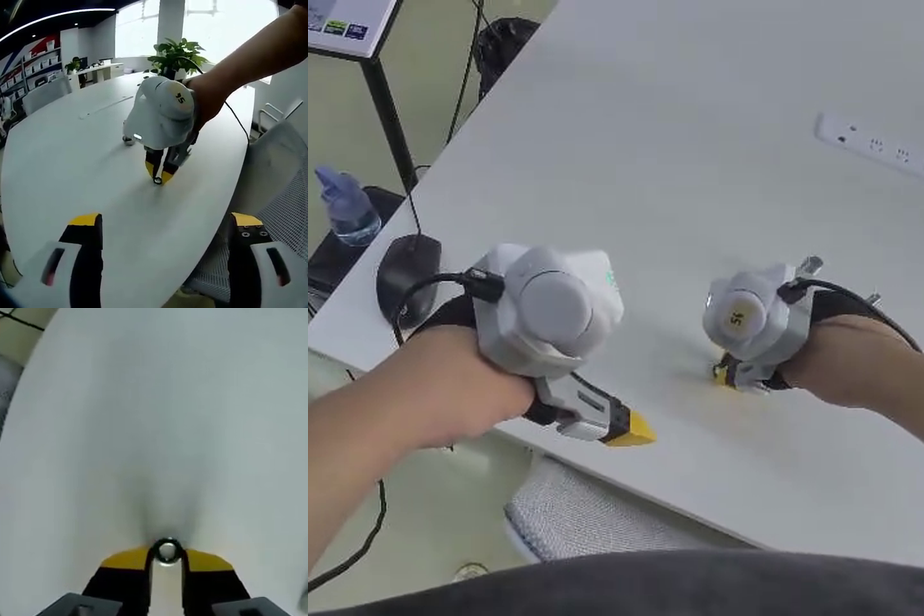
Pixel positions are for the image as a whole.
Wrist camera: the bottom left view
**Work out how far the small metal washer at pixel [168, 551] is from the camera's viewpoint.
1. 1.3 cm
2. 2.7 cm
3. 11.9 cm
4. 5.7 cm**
3

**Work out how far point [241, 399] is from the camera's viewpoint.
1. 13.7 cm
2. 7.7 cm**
1

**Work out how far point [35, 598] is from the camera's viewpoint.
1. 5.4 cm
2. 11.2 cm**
2

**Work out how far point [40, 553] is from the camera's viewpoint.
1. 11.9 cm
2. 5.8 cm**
1

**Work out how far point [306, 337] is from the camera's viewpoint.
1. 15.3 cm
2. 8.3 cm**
1

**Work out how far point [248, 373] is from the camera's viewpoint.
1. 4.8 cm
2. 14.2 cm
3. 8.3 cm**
2

